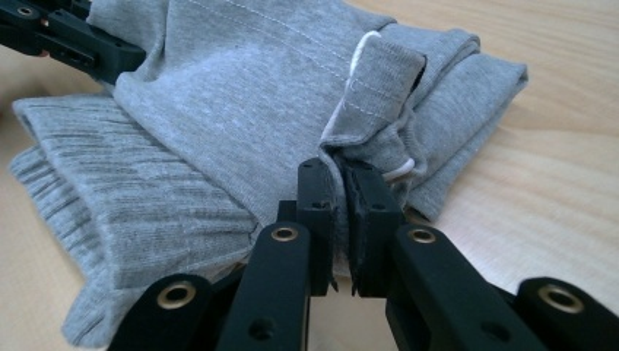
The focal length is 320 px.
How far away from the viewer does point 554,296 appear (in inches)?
2.23

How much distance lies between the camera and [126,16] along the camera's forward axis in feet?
0.512

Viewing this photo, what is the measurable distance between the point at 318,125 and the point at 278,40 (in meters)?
0.044

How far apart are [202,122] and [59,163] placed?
0.191 ft

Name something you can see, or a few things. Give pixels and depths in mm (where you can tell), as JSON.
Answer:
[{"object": "ribbed band", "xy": [110, 198]}, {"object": "grey garment", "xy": [241, 94], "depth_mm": 126}, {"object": "white drawstring", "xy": [409, 164], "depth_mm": 98}]

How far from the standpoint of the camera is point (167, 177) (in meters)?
0.124

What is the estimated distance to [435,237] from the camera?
0.070m

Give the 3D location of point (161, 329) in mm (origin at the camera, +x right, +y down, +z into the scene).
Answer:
(-23, 24, 50)

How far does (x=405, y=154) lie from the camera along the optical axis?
98mm

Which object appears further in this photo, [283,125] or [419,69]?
[283,125]

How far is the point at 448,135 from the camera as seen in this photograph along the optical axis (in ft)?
0.343

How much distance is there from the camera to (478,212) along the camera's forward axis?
12.3cm

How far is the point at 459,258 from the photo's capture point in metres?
0.063

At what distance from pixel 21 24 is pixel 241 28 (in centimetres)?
9.6

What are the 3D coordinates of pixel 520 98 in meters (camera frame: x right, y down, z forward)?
(0.100, -0.036, 0.149)

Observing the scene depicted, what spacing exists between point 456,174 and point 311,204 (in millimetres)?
59

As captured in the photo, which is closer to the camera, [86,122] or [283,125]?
[283,125]

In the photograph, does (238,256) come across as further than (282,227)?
Yes
